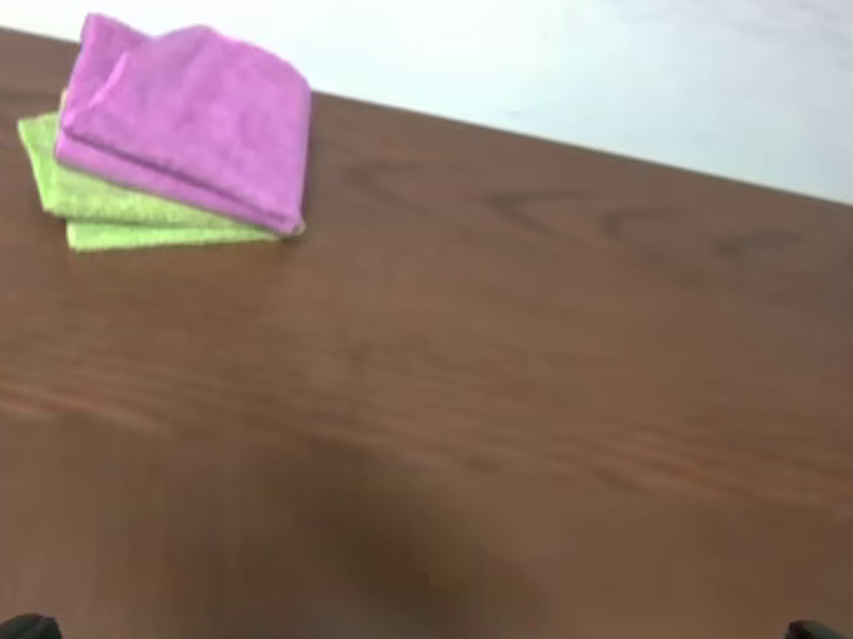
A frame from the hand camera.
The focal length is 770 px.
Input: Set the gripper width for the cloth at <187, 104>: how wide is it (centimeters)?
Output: 14.2 cm wide.
